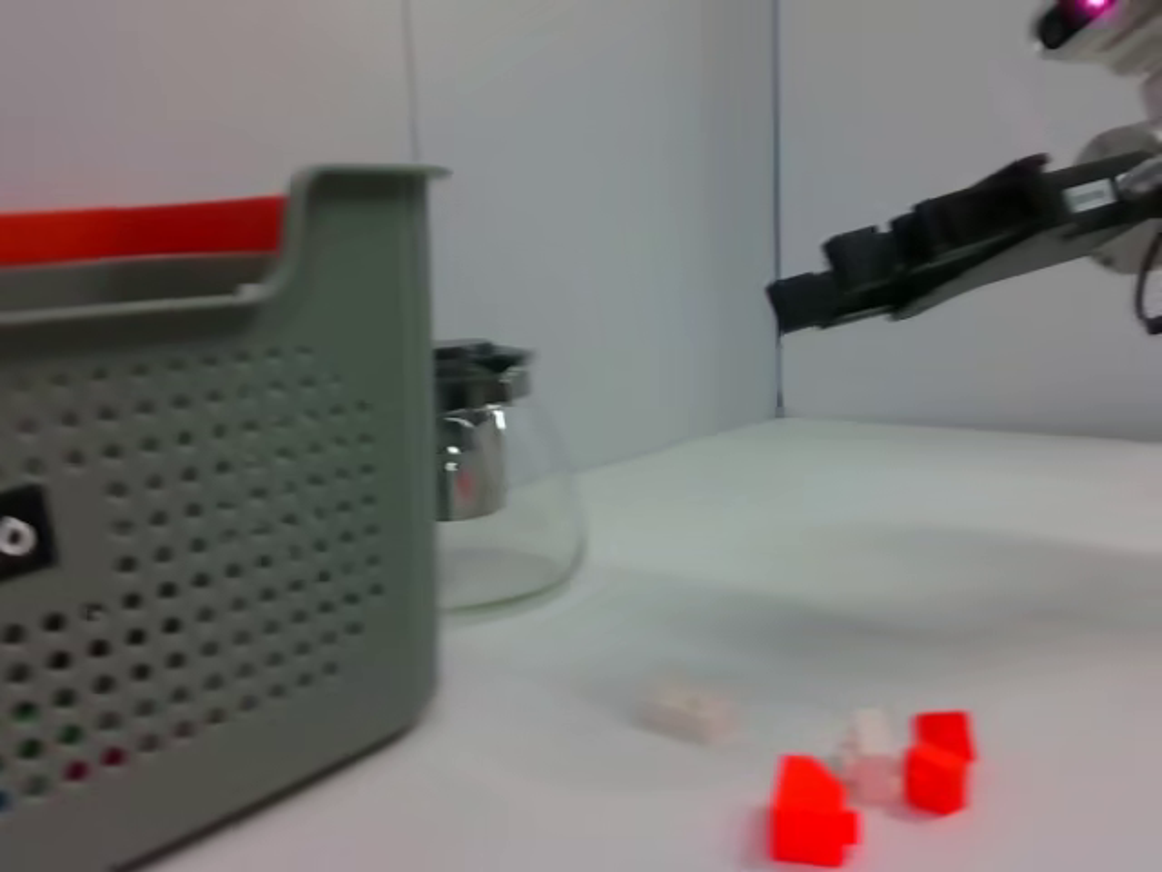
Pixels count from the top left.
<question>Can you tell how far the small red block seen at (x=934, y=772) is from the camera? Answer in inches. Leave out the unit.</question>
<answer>12.8</answer>
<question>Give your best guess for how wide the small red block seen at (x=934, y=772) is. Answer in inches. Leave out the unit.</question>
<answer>0.7</answer>
